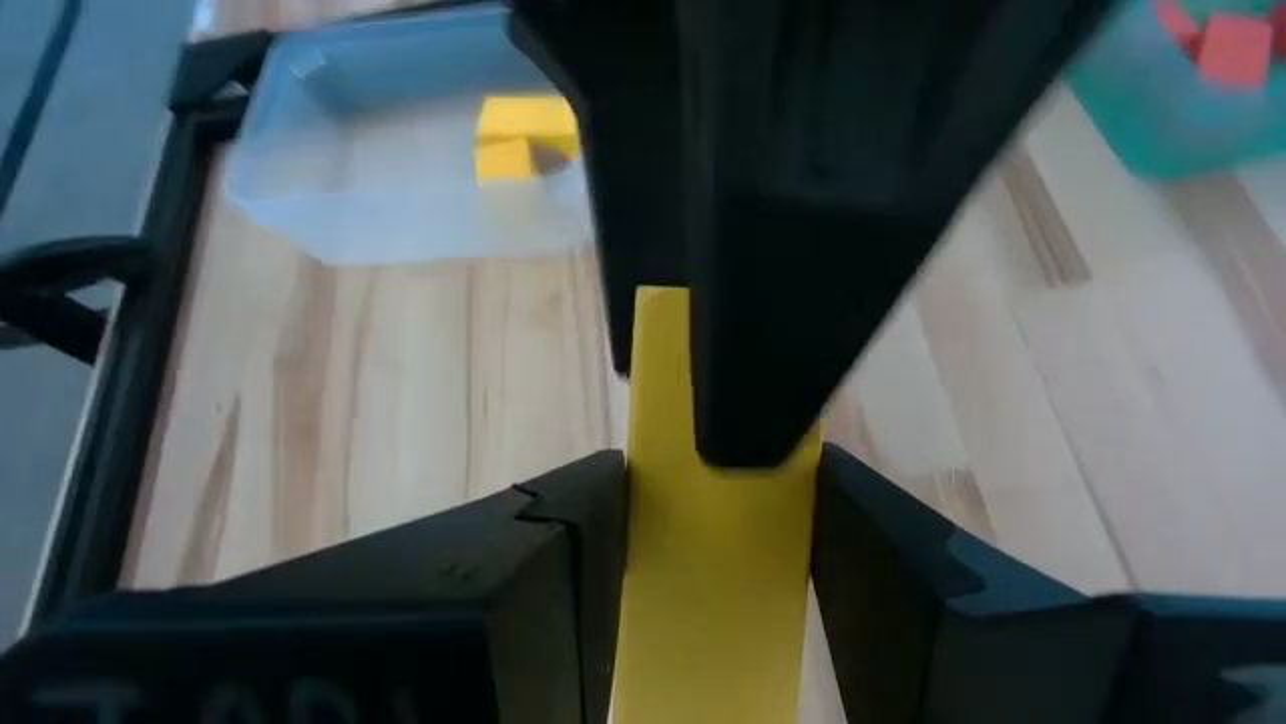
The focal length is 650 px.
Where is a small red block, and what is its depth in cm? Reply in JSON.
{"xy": [1234, 53], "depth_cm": 31.7}
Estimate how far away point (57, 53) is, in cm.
195.3
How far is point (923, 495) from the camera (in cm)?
28.2
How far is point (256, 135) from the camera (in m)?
0.34
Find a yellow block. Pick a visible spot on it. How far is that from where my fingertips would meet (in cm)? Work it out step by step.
Where the fingertips would meet: at (709, 482), depth ≈ 11.0 cm
Yellow block: at (720, 525), depth ≈ 9.9 cm
Ahead = object depth - fingertip depth = 9.9 - 11.0 = -1.1 cm
Right of the fingertips ≈ 0.1 cm
Down from the fingertips ≈ 0.5 cm
Total distance = sqrt(ahead^2 + right^2 + down^2) = sqrt((-1.1)^2 + 0.1^2 + 0.5^2) = 1.2 cm
